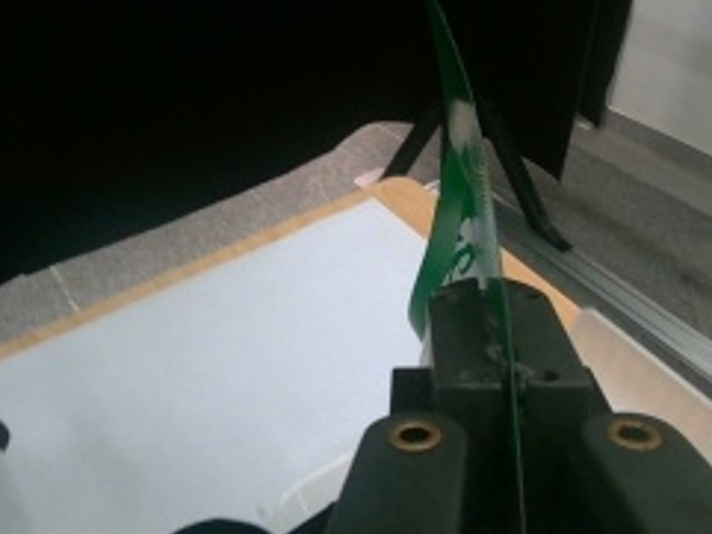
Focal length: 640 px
Query: does the camera sit more than 2.7 ft from the surface at (104, 367)
(yes/no)
Result: No
Query: How much larger is the depth of the surface at (630, 258) than that of the surface at (63, 390)?
Result: 3.3 ft
Query: what depth is the surface at (607, 281) at
Result: 4.8 ft
Query: The surface at (48, 320) — depth?
Result: 4.6 ft
Query: Range to the surface at (683, 264)?
Result: 4.9 ft
